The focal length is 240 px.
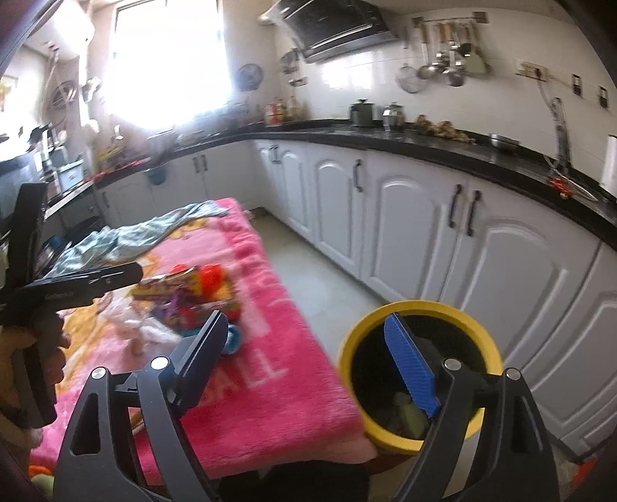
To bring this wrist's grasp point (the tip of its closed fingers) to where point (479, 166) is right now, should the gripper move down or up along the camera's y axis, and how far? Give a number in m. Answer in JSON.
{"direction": "up", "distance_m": 0.240}

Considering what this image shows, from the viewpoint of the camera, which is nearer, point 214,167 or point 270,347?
point 270,347

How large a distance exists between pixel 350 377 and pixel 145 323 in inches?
11.51

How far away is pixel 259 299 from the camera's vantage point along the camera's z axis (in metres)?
0.371

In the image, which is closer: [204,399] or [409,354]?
[409,354]

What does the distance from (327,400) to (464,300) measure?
0.593 meters

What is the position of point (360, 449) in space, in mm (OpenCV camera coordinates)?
(61, 221, 194)

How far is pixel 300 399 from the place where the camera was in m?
0.225

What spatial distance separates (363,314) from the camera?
1044 mm

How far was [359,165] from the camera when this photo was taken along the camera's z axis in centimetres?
81.2

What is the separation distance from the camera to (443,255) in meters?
0.629

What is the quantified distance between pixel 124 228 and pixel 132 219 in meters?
1.075

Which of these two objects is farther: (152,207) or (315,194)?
(152,207)

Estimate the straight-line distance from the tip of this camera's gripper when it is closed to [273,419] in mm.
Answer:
163

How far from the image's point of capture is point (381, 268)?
36.45 inches

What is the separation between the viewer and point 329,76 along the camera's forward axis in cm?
140.3

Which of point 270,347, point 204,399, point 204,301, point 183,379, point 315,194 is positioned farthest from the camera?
point 315,194

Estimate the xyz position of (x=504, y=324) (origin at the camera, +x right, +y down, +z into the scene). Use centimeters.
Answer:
(56.4, 20.1, 47.4)

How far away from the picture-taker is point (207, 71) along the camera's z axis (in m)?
1.576

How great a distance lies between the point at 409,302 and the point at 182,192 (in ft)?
5.562

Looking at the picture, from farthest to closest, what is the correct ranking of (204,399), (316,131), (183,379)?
(316,131), (204,399), (183,379)

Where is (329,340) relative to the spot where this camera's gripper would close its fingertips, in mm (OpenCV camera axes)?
(97, 329, 824)

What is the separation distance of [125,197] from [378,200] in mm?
1675

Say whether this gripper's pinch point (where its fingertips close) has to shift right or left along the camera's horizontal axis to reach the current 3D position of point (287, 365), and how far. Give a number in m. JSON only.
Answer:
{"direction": "left", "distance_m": 0.025}

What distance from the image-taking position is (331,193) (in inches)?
40.98

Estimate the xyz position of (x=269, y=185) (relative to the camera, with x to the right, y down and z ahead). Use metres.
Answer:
(-0.270, -0.497, 1.663)

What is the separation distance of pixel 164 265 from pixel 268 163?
4.065ft
